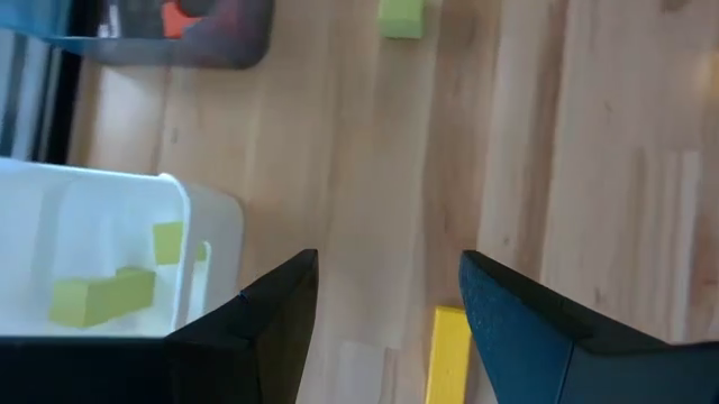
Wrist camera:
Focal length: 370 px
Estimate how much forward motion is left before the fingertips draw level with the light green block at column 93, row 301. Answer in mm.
111
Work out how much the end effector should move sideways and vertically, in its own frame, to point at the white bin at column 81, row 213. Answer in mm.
left: 256; down: 59
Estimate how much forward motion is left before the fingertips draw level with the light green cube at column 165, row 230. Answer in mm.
149
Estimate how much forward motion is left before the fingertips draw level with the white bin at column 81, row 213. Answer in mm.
196
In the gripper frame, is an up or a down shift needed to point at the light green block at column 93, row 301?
down
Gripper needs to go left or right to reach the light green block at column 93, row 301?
left
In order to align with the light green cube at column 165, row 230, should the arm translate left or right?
left
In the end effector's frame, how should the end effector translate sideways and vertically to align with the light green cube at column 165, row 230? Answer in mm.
left: 156; down: 54
